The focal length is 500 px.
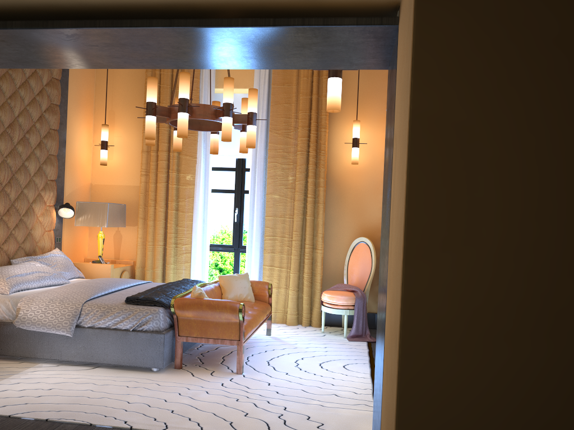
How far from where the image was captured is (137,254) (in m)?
6.44

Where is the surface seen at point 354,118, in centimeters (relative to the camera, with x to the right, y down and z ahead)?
(85, -135, 628)

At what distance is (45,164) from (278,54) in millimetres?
4137

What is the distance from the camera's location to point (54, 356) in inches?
163

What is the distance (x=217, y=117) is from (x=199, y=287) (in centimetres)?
151

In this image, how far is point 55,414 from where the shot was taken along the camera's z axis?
124 inches

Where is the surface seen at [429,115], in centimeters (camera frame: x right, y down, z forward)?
(43, -33, 149)

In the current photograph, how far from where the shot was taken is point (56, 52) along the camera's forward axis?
101 inches

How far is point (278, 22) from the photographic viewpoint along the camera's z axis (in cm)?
210

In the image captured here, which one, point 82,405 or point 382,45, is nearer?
point 382,45

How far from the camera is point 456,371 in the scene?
1.48 metres

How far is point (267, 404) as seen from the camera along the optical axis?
346cm

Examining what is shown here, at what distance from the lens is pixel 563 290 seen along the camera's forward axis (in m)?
1.44

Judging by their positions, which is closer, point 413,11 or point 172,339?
point 413,11

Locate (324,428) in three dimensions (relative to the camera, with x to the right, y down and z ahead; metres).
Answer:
(0.24, 1.27, 3.09)

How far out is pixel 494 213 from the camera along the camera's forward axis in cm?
146

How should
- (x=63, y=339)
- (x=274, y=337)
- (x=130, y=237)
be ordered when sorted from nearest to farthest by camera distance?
(x=63, y=339)
(x=274, y=337)
(x=130, y=237)

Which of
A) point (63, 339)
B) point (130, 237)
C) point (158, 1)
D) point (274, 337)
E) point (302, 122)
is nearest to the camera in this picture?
point (158, 1)

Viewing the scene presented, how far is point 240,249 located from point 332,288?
148cm

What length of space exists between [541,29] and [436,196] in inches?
22.3

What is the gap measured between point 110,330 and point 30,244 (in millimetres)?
1953

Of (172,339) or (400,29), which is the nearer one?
(400,29)

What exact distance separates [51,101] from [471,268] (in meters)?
5.53
